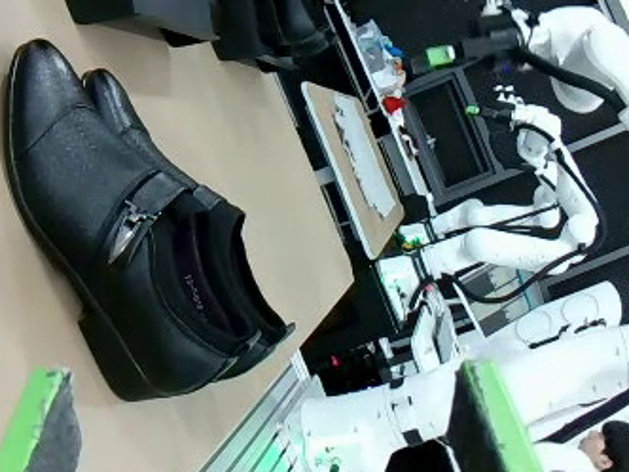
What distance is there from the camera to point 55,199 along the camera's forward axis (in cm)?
42.8

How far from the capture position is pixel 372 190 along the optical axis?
265.2 cm

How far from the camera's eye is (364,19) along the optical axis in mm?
4671

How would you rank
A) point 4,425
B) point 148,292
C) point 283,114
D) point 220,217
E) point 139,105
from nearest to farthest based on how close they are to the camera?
point 4,425 < point 148,292 < point 220,217 < point 139,105 < point 283,114

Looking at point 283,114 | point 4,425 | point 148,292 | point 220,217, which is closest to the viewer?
point 4,425

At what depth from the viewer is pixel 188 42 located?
31.39 inches

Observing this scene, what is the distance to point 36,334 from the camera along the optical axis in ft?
1.35

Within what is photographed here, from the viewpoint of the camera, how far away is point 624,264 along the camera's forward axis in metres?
4.54

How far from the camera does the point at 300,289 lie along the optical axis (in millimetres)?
1020

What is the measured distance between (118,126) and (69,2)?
0.17 m

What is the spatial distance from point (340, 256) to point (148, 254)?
0.85m

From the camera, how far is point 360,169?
2564 millimetres

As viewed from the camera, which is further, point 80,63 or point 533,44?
point 533,44

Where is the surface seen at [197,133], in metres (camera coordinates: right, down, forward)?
(-0.145, -0.127, 0.842)

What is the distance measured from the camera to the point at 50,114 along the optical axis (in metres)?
0.44

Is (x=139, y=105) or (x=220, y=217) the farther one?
(x=139, y=105)

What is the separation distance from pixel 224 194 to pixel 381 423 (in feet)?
1.58

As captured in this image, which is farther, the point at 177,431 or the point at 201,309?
the point at 177,431

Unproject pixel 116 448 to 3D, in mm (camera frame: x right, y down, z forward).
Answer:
(-136, 150, 452)

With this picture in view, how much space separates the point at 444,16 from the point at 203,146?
4.07 metres

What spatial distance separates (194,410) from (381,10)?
4.43 m

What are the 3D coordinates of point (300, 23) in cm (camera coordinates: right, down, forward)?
(-1.9, -31.9, 100.1)

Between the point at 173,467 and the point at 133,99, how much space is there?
38.8 centimetres
